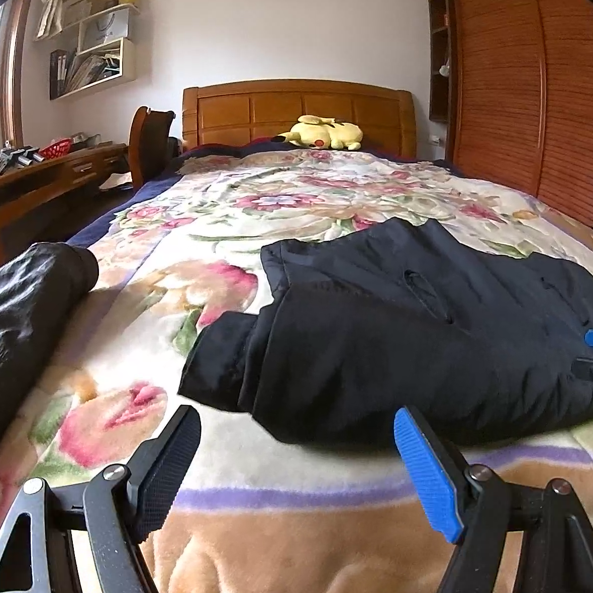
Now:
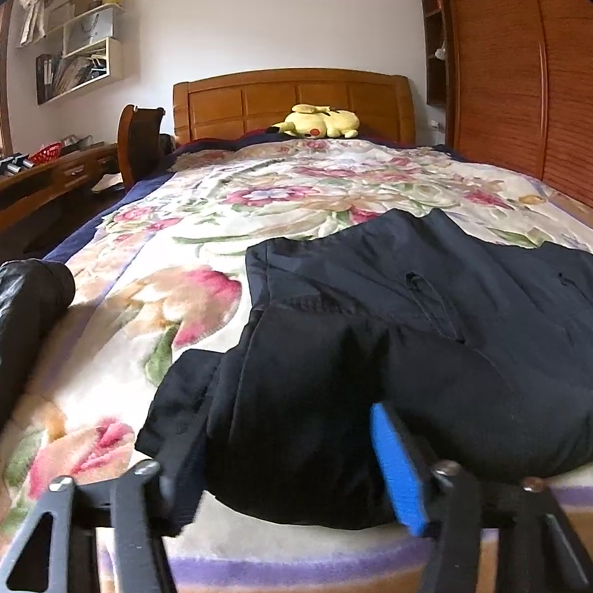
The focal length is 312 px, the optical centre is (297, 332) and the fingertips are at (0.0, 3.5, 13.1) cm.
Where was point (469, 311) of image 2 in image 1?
[458, 303]
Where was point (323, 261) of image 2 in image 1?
[332, 257]
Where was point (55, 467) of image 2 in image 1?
[88, 423]
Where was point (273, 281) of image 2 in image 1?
[290, 271]
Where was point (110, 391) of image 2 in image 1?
[141, 360]
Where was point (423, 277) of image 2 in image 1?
[419, 273]
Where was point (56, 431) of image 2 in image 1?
[87, 394]
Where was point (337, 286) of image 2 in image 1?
[345, 278]
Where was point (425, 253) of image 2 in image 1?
[421, 255]
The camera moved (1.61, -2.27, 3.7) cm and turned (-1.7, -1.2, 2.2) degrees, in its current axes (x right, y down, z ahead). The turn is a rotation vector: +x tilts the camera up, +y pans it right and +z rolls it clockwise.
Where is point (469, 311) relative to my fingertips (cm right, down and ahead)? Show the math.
Match in image 1: (458, 303)
Lens distortion: too large to triangulate
Depth by eye: about 20.6 cm
Right of the camera: about 12.7 cm
Down from the camera: about -1.5 cm
Offset = (right, down, depth) - fingertips = (12.7, -1.5, 20.6) - (0.0, 3.5, 13.1) = (12.7, -5.0, 7.5) cm
Between the fingers? no
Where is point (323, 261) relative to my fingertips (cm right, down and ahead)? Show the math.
Match in image 1: (332, 257)
Lens distortion: small
Corrected for the turn = (332, 257) rotated by (1.7, 1.2, -2.2) degrees = (336, 246)
Parallax in y = 246 - 261 = -15 px
Pixels from centre = 246 - 332 = -86 px
Depth = (focal length * move down - pixels from centre * move ahead) / parallax = (312 * (-2.27) - (-86) * 3.7) / (-15) = (-708.24 - (-318.2)) / (-15) = -390.04 / (-15) = 26.0 cm
Right of the camera: about 2.2 cm
Down from the camera: about -6.1 cm
Offset = (right, down, depth) - fingertips = (2.2, -6.1, 26.0) - (0.0, 3.5, 13.1) = (2.2, -9.6, 12.9) cm
Between the fingers? no
